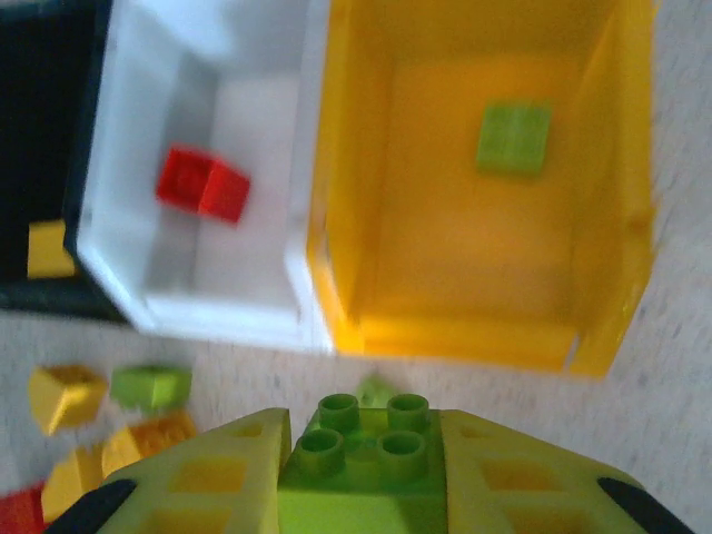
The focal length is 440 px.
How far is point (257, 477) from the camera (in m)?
0.064
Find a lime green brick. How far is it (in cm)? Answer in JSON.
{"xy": [358, 490], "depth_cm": 7.0}
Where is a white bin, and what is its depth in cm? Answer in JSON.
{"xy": [134, 145], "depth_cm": 22.7}
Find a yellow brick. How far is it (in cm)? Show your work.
Location: (48, 247)
Edge pixels: (49, 222), (51, 277)
Size in pixels = √((51 − 49)² + (277 − 222)²) = 55 px
Physical size ≈ 3.6 cm
Distance from the camera = focal length × physical size ÷ size in pixels = 440 × 3.6 ÷ 55 = 28.8 cm
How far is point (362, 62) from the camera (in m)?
0.193
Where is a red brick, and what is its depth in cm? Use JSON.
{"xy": [203, 184], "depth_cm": 23.7}
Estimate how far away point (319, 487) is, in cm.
7.0
